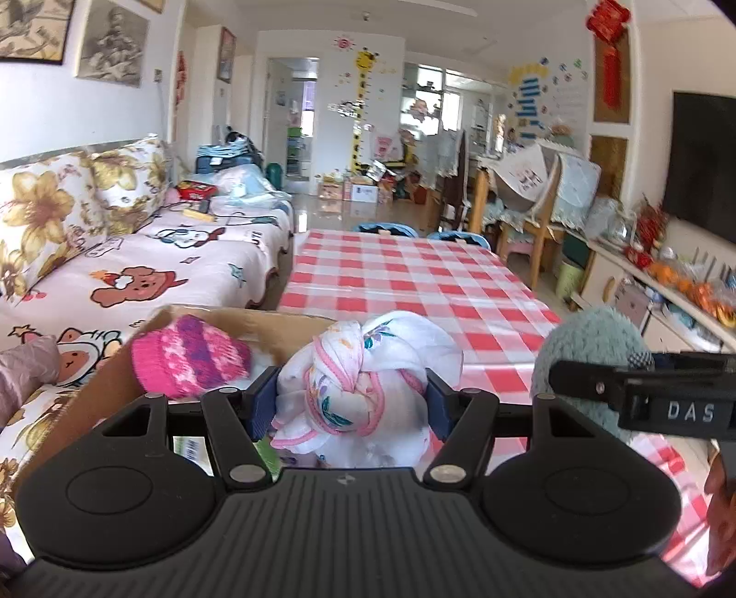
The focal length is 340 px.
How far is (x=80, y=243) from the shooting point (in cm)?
79.4

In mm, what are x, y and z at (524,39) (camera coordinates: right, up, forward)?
(1665, 2404, 2252)

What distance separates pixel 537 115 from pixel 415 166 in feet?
5.895

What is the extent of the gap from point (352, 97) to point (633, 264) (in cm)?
355.5

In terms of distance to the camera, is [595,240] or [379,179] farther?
[379,179]

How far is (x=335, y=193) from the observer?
3967mm

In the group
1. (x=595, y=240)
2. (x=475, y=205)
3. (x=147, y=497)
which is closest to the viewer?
(x=147, y=497)

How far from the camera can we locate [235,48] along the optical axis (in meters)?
2.594

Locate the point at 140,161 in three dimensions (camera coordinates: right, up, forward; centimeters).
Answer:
(-82.4, 52.0, 110.0)

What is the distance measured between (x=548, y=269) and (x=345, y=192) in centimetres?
250.3

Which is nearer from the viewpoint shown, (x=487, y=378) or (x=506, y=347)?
(x=487, y=378)

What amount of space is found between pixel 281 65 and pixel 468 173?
10.472 ft

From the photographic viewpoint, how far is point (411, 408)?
11.9 cm

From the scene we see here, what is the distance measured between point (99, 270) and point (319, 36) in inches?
154.19

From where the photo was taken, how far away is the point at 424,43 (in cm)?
333.2

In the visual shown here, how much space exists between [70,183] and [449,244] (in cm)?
118.6

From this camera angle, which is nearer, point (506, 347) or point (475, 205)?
point (506, 347)

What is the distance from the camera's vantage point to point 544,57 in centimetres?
202.1

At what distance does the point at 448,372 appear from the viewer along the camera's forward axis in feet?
0.457

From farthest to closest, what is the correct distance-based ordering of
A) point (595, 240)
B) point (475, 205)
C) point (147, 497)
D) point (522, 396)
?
1. point (475, 205)
2. point (595, 240)
3. point (522, 396)
4. point (147, 497)

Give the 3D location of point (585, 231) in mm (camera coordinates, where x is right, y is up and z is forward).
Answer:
(1394, 366, 1648)

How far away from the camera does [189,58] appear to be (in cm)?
208.8

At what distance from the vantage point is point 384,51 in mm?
3387
